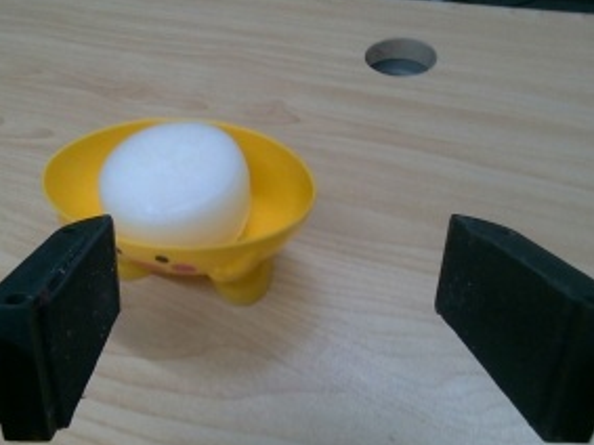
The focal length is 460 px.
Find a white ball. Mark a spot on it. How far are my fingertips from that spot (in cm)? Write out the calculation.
Where the fingertips would meet: at (276, 253), depth ~ 11.2 cm
White ball: at (175, 179), depth ~ 18.3 cm
Ahead = object depth - fingertip depth = 18.3 - 11.2 = 7.1 cm
Right of the fingertips ~ -3.5 cm
Down from the fingertips ~ -2.5 cm
Distance = sqrt(ahead**2 + right**2 + down**2) = sqrt(7.1**2 + (-3.5)**2 + (-2.5)**2) = 8.3 cm
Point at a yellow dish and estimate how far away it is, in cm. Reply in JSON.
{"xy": [234, 263], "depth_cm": 18.2}
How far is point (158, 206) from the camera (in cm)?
17.9
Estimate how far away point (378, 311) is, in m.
0.21
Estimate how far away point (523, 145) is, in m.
0.26
